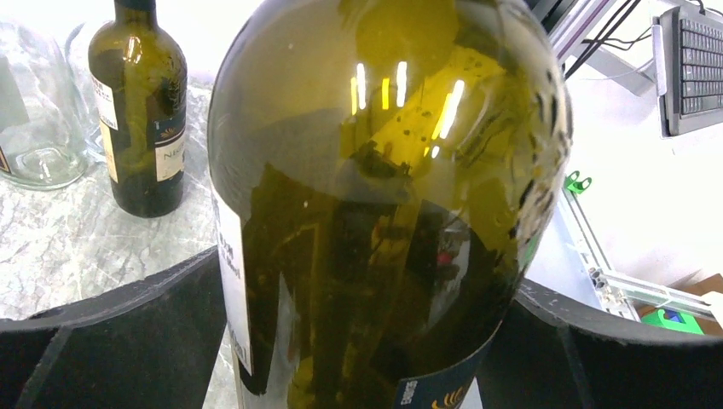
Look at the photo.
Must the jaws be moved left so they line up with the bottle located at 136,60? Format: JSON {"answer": true}
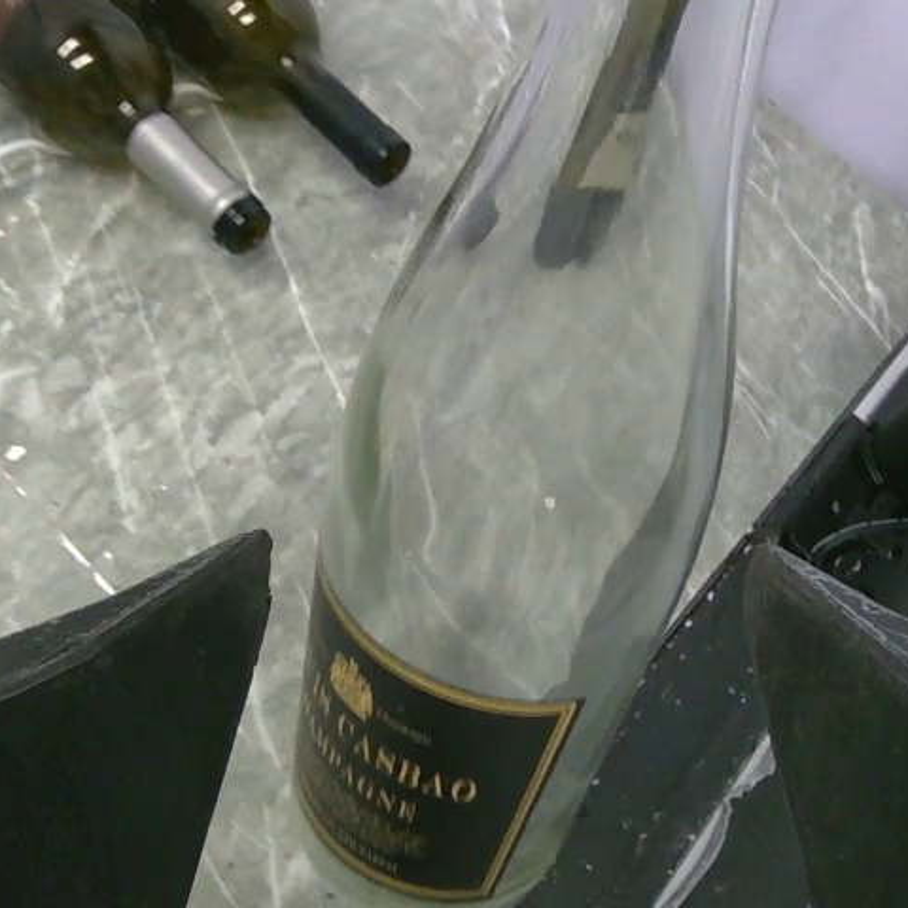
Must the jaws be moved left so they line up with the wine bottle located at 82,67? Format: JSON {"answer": true}
